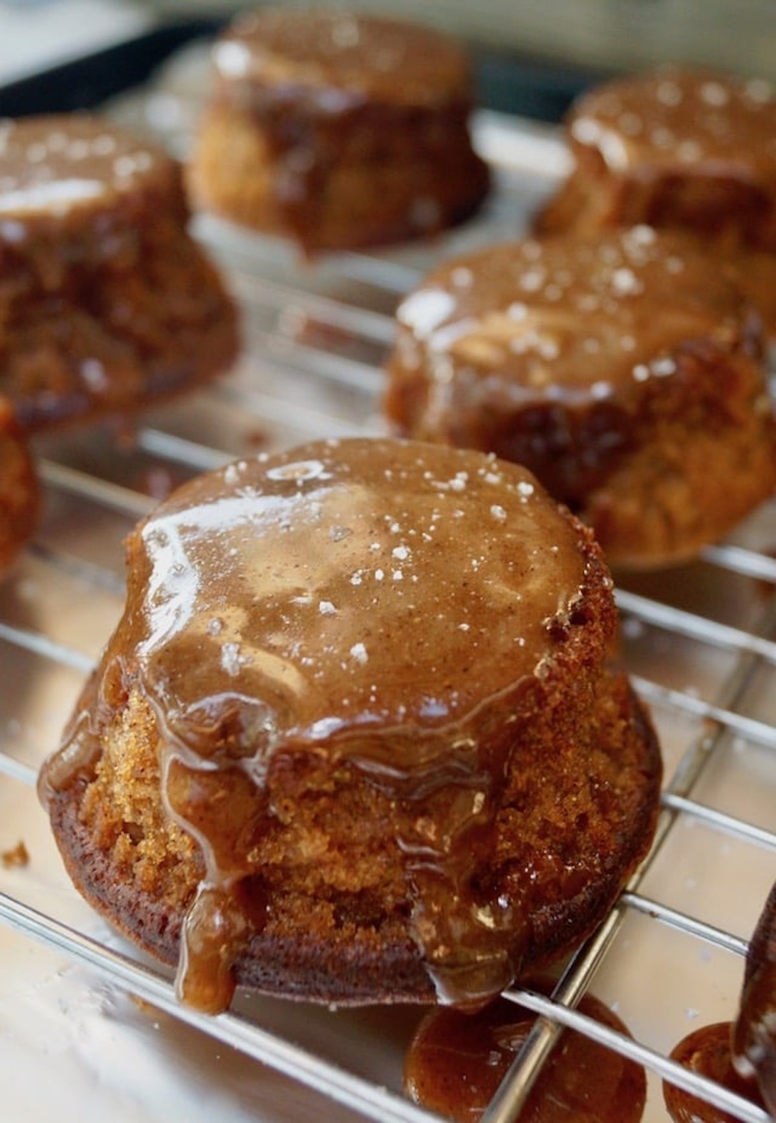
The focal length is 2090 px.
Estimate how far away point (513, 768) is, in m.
0.249
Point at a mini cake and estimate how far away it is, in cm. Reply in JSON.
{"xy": [355, 731], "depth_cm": 23.7}
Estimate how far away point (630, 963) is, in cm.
26.9
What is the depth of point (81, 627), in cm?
32.6
